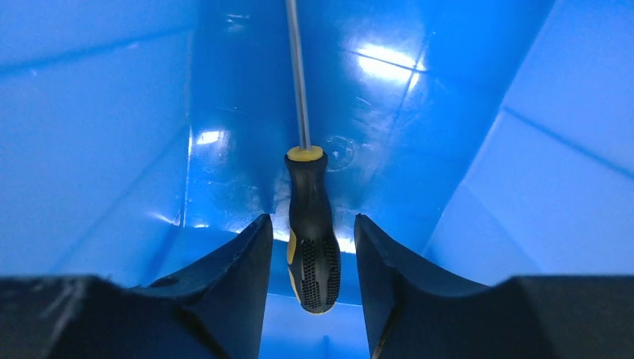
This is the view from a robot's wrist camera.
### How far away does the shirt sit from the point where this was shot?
Not found.

### What's the camera depth reading for the point at (404, 34)?
5.1 inches.

### Give a pixel on the screwdriver, and its distance along the optical axis in inches.
(309, 224), 5.6 inches

### For this image, determine the depth of the point at (312, 177).
5.4 inches.

